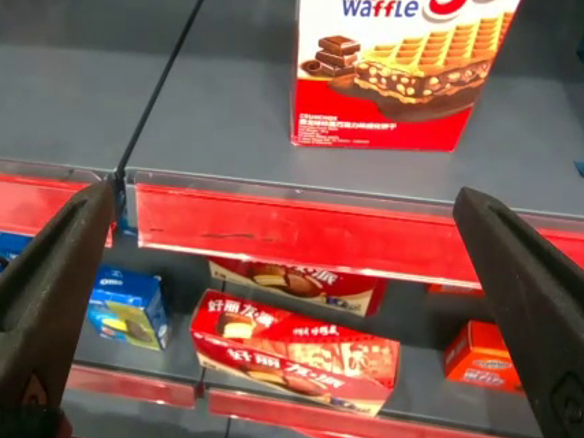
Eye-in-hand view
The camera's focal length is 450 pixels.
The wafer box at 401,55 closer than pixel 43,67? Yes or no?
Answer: yes
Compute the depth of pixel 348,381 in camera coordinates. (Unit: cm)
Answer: 50.3
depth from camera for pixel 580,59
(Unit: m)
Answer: 0.336
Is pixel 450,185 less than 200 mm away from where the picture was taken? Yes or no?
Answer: no
